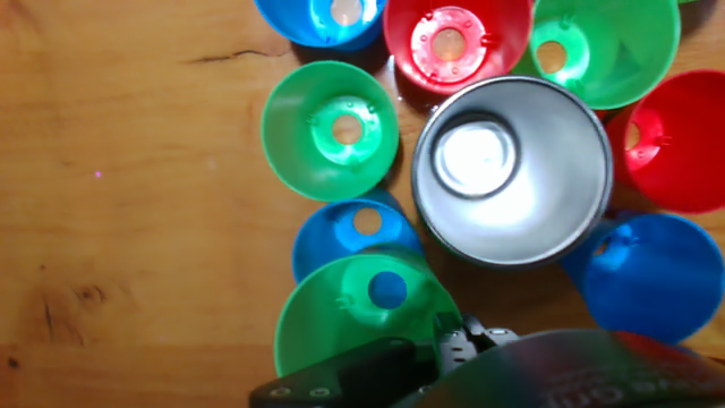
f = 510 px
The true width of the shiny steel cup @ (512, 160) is 93 millimetres.
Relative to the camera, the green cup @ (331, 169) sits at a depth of 361 millimetres.
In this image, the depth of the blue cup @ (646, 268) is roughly 349 millimetres.
